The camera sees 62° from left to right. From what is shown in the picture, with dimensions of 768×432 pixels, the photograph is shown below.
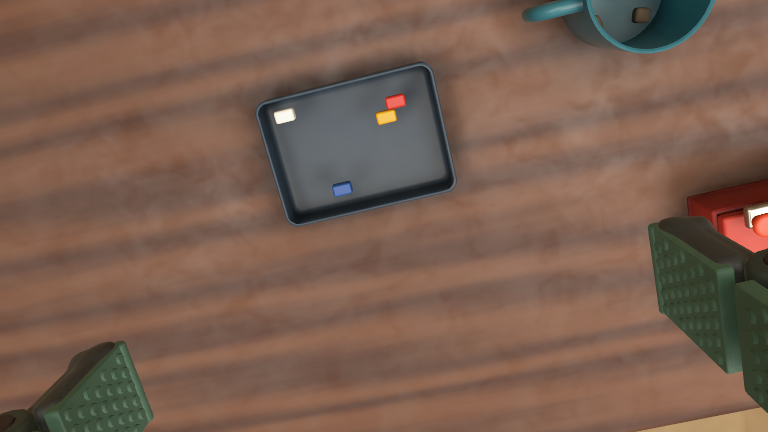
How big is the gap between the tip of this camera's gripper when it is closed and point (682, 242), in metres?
0.07

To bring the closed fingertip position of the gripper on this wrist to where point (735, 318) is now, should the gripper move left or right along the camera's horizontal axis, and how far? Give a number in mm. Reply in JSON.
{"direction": "right", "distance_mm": 70}

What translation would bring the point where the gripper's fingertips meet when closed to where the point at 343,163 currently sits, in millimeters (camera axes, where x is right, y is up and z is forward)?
(-37, 75, 393)

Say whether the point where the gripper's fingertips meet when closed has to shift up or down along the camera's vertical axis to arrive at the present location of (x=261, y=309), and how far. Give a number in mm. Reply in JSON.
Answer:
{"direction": "down", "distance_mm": 60}

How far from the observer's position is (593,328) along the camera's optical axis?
60.3 cm

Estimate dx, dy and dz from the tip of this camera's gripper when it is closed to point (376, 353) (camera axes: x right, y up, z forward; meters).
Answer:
(-0.008, -0.104, 0.446)

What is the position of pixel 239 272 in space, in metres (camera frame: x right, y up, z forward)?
(-0.135, -0.053, 0.594)

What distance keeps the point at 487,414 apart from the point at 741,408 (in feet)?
0.81

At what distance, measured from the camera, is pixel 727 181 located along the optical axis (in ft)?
1.84

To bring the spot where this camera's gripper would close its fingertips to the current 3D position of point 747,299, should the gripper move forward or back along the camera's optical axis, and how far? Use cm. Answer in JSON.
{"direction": "back", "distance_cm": 5.2}

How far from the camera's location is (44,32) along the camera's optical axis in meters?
0.54

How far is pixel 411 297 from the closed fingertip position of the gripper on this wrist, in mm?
433

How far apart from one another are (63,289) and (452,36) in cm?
42.7

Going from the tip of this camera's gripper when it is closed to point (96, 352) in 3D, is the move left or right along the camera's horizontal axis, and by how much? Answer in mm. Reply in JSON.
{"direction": "left", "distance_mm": 74}

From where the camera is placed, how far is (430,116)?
1.799ft

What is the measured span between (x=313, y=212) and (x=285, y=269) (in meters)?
0.06

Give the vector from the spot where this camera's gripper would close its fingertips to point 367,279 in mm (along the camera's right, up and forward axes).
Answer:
(-16, -31, 425)

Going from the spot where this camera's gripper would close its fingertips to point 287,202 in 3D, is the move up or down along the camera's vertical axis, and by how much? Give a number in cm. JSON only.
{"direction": "up", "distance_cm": 4.0}

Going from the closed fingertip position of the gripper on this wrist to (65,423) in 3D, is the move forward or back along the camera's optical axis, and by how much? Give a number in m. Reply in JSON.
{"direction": "back", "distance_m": 0.028}

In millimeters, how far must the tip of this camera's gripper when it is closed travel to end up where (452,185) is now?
377
